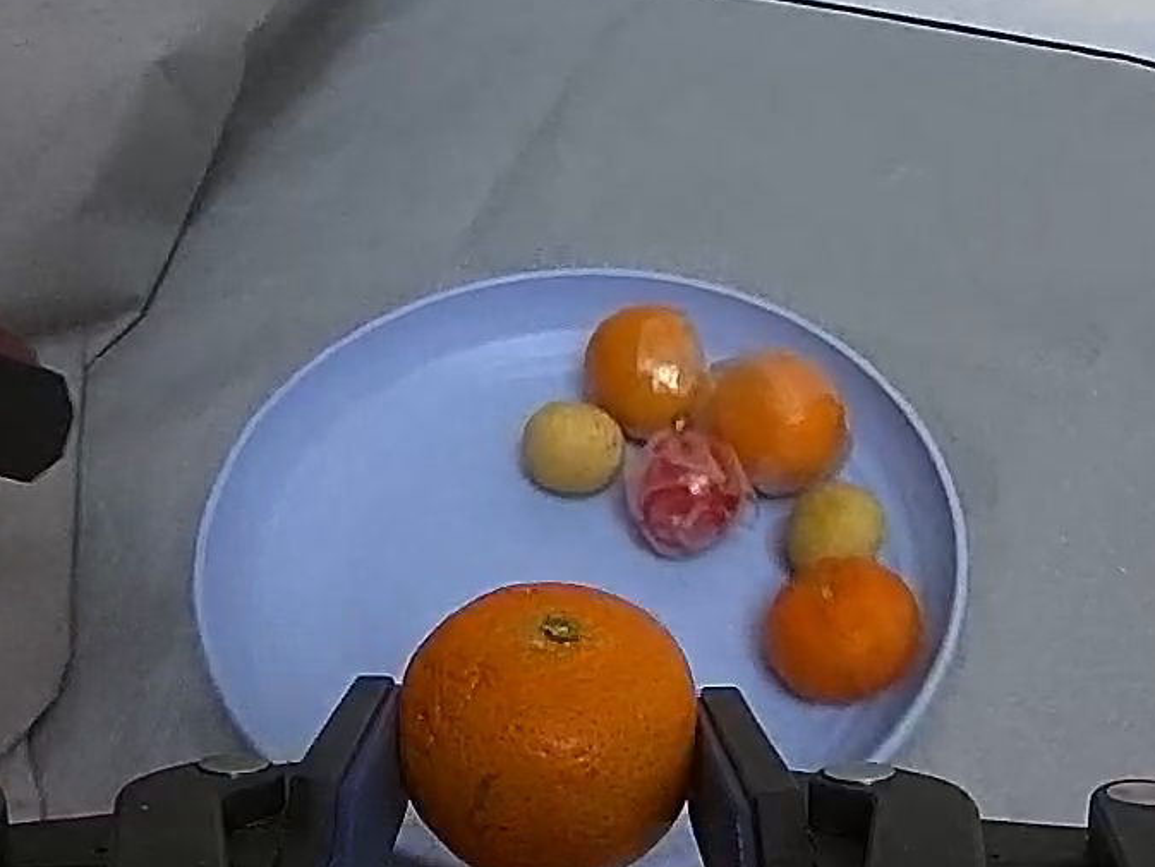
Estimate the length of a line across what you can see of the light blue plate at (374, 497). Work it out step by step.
True size ≈ 20.2 cm
Edge pixels: (205, 511), (964, 521)
Size in the image = √((964 - 205)² + (521 - 511)²) = 759 px
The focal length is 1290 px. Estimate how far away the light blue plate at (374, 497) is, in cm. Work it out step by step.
Depth = focal length · true size / size in the image = 1290 · 20.2 / 759 = 34.3 cm
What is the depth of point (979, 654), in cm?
32.0
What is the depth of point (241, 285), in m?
0.444
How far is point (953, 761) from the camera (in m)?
0.298
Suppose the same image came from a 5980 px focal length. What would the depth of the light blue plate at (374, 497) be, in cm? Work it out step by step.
Depth = focal length · true size / size in the image = 5980 · 20.2 / 759 = 159.2 cm
